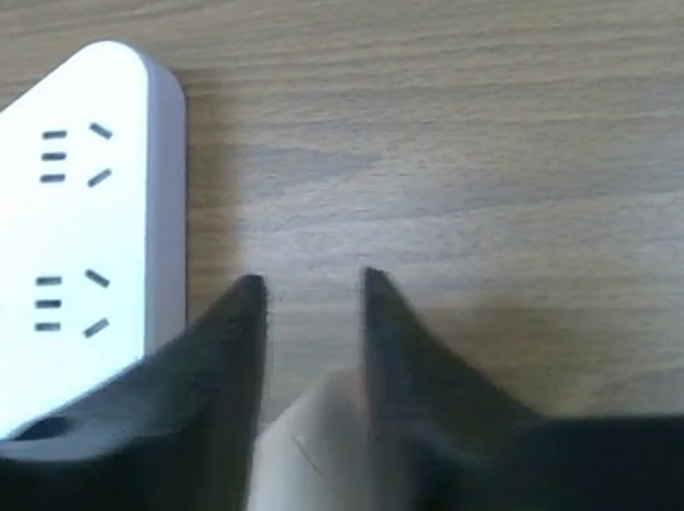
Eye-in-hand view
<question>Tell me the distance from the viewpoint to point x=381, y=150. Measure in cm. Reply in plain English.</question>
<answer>Point x=381, y=150 is at a depth of 21.3 cm.</answer>
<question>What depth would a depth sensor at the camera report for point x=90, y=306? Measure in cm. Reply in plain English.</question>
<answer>The camera sees point x=90, y=306 at a depth of 20.5 cm.</answer>
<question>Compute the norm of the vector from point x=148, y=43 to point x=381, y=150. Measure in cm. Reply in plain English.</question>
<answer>The Euclidean distance from point x=148, y=43 to point x=381, y=150 measures 9.0 cm.</answer>
